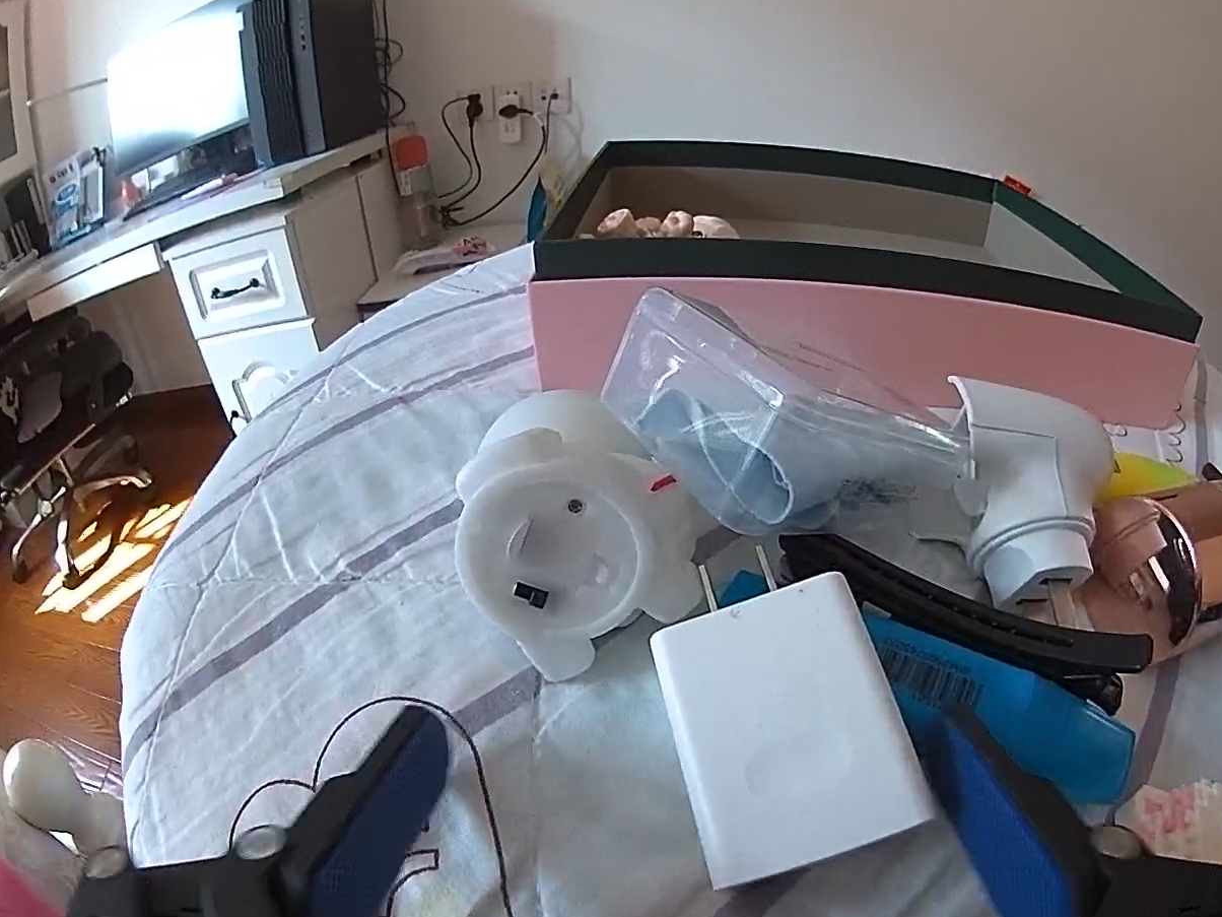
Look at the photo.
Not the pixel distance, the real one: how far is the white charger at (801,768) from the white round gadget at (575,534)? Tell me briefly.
Roughly 2.3 inches.

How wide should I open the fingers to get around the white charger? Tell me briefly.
About 1.4 inches, judging by the image.

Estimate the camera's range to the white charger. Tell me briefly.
It's about 3.7 inches away.

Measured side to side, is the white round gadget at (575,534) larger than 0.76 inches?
yes

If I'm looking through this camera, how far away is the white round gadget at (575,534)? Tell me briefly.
Its depth is about 4.6 inches.

